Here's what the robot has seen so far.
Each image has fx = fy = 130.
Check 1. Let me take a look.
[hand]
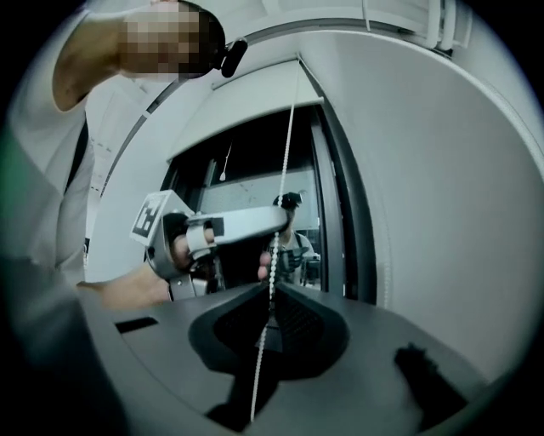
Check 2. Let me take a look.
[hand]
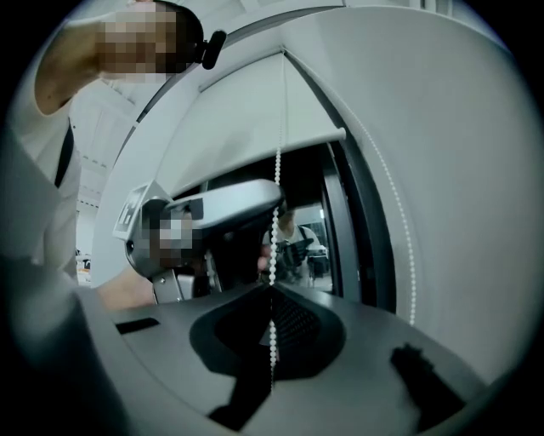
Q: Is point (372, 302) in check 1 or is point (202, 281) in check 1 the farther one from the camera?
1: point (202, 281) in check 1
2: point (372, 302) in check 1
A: 2: point (372, 302) in check 1
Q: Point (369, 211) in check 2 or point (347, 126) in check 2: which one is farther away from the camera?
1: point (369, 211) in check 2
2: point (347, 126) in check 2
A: 2: point (347, 126) in check 2
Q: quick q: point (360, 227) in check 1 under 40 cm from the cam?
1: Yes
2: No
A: 1: Yes
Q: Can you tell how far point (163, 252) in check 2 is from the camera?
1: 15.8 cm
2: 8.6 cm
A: 2: 8.6 cm
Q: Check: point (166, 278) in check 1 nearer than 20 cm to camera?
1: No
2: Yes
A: 2: Yes
